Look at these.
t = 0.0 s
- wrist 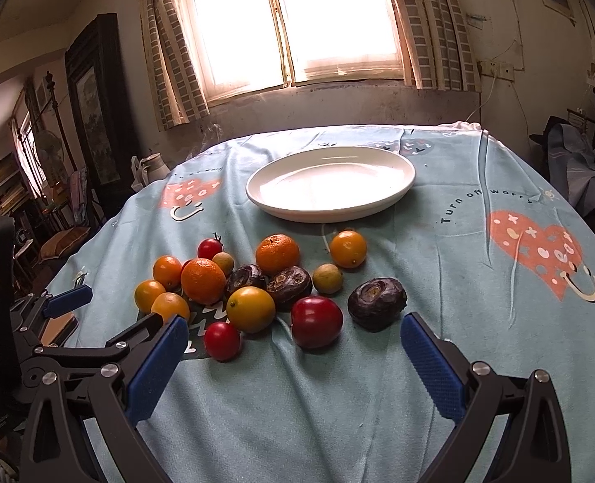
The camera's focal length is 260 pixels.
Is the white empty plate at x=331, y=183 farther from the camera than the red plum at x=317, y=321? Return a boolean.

True

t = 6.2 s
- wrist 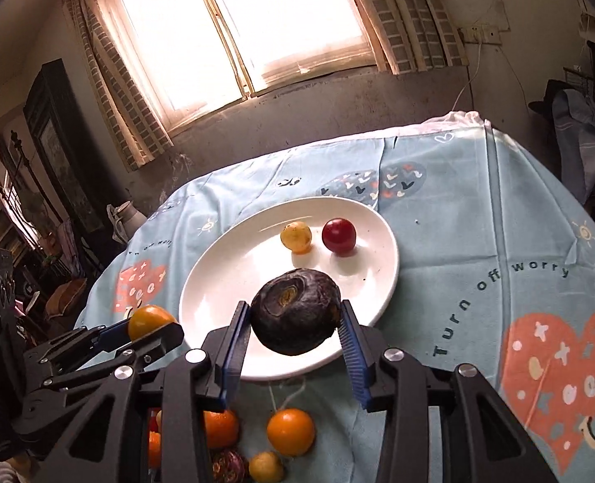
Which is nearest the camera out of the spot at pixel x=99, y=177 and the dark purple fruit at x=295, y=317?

The dark purple fruit at x=295, y=317

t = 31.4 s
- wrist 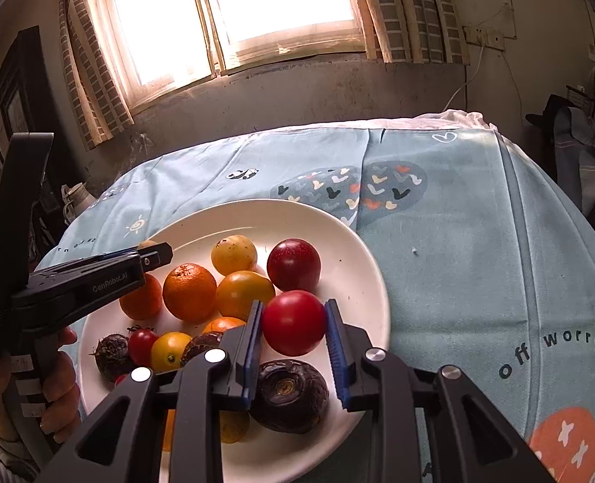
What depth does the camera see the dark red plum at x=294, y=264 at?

About 173 mm

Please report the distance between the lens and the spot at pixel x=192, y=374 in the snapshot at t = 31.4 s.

About 66 mm

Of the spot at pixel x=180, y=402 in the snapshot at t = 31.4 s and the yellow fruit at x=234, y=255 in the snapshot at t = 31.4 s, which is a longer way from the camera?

The yellow fruit at x=234, y=255 in the snapshot at t = 31.4 s

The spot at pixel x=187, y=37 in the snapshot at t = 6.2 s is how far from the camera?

About 805 mm

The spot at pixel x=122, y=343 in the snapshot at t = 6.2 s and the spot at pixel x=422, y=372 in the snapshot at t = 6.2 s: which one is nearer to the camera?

The spot at pixel x=422, y=372 in the snapshot at t = 6.2 s

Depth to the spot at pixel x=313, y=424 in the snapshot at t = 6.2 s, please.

About 153 mm

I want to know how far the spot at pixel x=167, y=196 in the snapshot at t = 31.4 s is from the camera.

About 365 mm

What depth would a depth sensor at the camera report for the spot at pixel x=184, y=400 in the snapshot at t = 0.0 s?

About 151 mm

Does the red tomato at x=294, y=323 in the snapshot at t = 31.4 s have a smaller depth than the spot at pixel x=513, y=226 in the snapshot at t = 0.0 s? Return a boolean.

True

